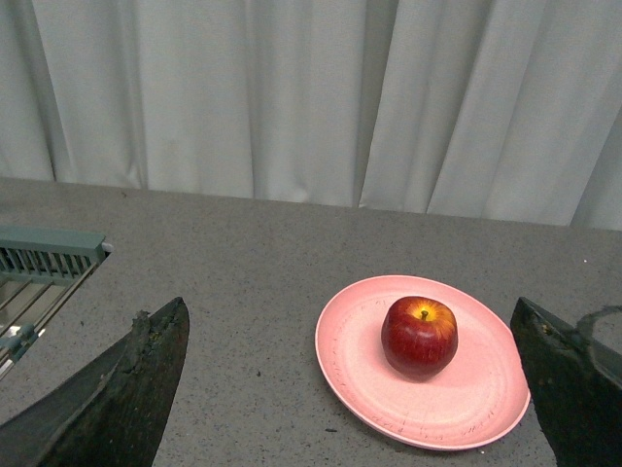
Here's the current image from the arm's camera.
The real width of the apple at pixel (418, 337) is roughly 7.3 cm.
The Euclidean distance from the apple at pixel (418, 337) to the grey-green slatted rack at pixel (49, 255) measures 57.7 cm.
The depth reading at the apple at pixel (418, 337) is 36.9 cm.
